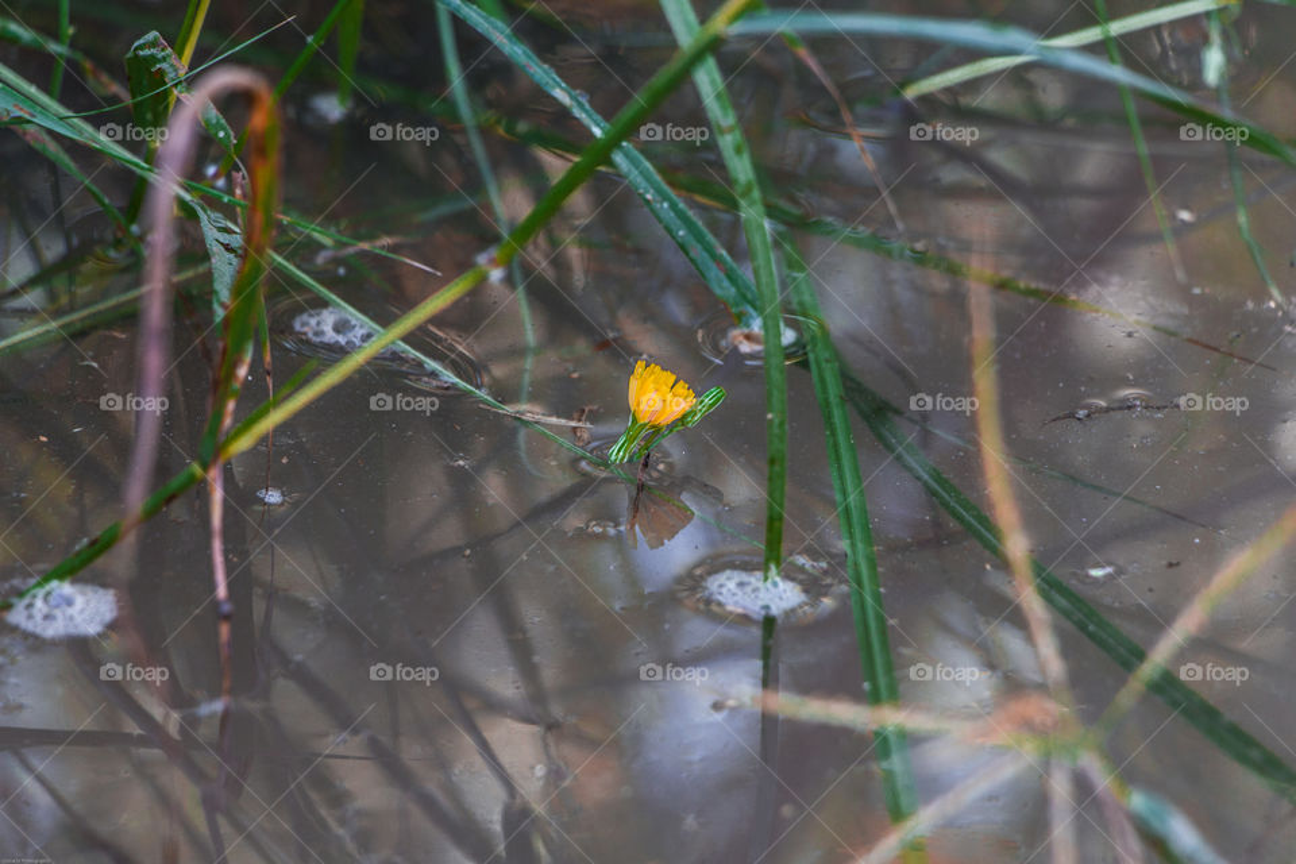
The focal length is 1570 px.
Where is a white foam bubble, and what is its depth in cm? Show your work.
Pixel: (65, 610)
Edges: (6, 616), (116, 605)
Apparent size = √((116 - 6)² + (616 - 605)²) = 111 px
True size ≈ 3.2 cm
Distance from the camera = focal length · true size / apparent size = 1570 · 3.2 / 111 = 45.3 cm
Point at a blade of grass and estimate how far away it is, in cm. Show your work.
Pixel: (853, 544)
Edges: (789, 242), (913, 852)
Apparent size = √((913 - 789)² + (852 - 242)²) = 622 px
True size ≈ 17.0 cm
Distance from the camera = focal length · true size / apparent size = 1570 · 17.0 / 622 = 42.9 cm
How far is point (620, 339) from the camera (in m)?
0.55
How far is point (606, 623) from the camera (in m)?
0.46
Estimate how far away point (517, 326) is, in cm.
55.8
